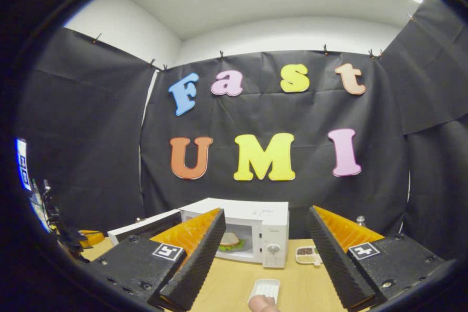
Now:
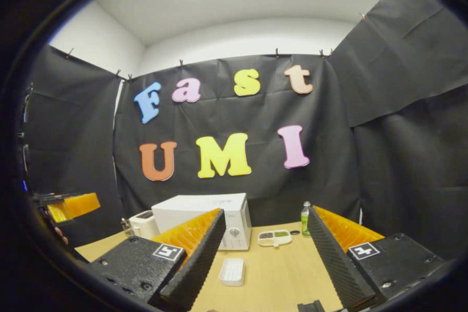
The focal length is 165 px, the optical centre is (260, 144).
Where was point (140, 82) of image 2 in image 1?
[176, 73]
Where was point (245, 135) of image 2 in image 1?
[291, 136]
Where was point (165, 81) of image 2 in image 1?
[203, 73]
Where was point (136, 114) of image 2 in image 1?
[170, 105]
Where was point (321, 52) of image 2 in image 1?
[370, 52]
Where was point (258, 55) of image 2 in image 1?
[305, 51]
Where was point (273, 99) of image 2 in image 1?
[323, 98]
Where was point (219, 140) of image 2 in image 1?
[261, 140]
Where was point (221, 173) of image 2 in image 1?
[260, 176]
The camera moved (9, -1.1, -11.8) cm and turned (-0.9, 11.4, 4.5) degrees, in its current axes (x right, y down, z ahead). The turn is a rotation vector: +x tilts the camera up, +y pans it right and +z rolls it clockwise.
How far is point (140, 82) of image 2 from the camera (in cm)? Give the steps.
In image 1: (176, 73)
Lens distortion: too large to triangulate
Depth ≈ 104.0 cm
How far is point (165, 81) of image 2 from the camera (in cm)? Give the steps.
In image 1: (203, 73)
Lens distortion: too large to triangulate
Depth ≈ 109.5 cm
